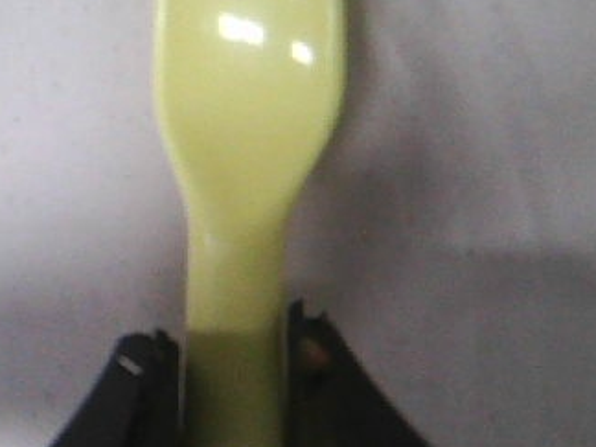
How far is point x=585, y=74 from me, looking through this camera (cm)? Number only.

13.2

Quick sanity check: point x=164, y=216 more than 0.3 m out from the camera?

nope

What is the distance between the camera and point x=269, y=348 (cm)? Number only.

11.5

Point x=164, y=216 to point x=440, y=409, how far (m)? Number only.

0.052

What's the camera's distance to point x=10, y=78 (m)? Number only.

0.130

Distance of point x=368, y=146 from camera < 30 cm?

yep

